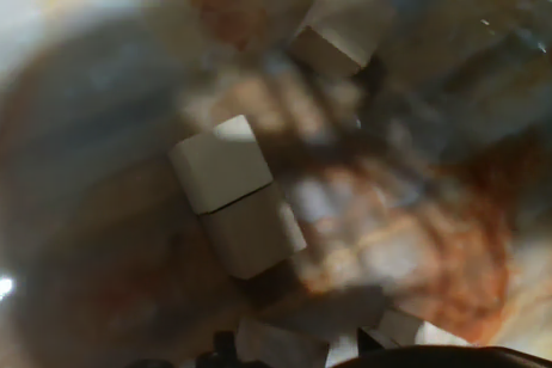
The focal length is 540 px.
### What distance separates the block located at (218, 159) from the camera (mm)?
approx. 212 mm

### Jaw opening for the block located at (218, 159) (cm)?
approx. 3.6 cm

